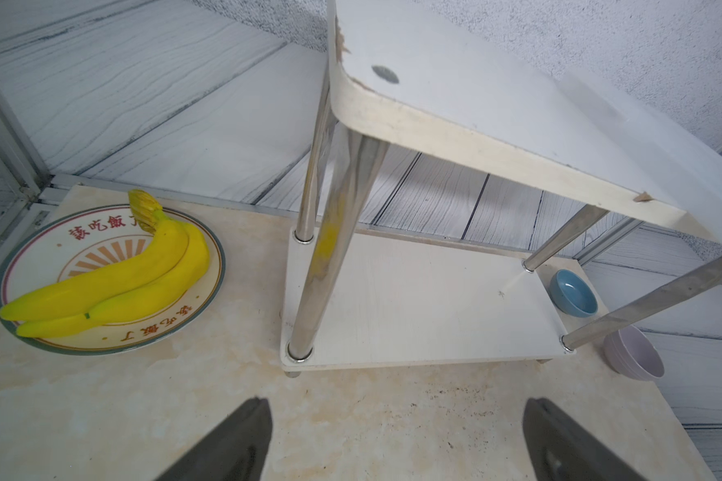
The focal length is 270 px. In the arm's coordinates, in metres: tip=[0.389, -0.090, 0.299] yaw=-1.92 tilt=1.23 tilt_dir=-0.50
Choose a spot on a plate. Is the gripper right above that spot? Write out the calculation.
Plate: at (98, 237)
Going straight down, the gripper lands at: (286, 480)
Offset right in the picture ≈ -0.283 m
Offset up in the picture ≈ 0.219 m
Picture right, in the arm's axes = (cos(yaw), sin(yaw)) = (cos(-1.92), sin(-1.92)) = (-0.342, -0.940)
Picture up, in the arm's axes = (-sin(yaw), cos(yaw)) = (0.940, -0.342)
Move = offset right · picture right + offset up · picture up = -0.283 · (-0.342, -0.940) + 0.219 · (0.940, -0.342) = (0.303, 0.191) m
New position = tip + move = (0.389, -0.090) + (0.303, 0.191) = (0.692, 0.101) m
Length of the move = √(0.303² + 0.191²) = 0.358 m
Lined up (within 0.02 m)? 0.358 ≥ 0.02, so no
